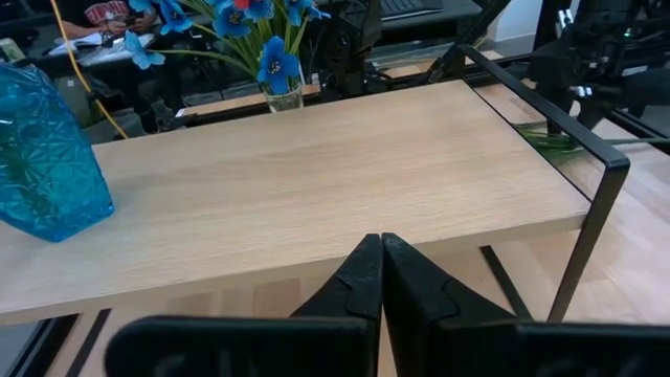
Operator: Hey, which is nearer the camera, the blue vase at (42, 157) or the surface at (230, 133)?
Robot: The blue vase at (42, 157)
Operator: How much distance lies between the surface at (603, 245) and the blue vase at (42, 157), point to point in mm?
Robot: About 467 millimeters
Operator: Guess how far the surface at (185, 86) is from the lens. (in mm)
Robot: About 2408 millimeters
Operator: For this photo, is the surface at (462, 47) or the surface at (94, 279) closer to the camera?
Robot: The surface at (94, 279)
